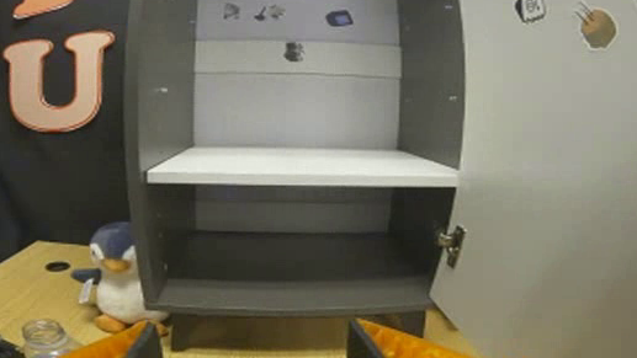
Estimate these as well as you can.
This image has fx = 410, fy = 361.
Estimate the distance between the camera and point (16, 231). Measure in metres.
0.967 metres.
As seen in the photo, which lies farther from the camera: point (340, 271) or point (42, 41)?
Point (42, 41).
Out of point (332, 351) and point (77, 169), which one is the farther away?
Point (77, 169).
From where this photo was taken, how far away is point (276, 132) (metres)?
0.808 metres.
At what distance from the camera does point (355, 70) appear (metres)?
0.794 metres.
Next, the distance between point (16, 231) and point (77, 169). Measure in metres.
0.360 metres.
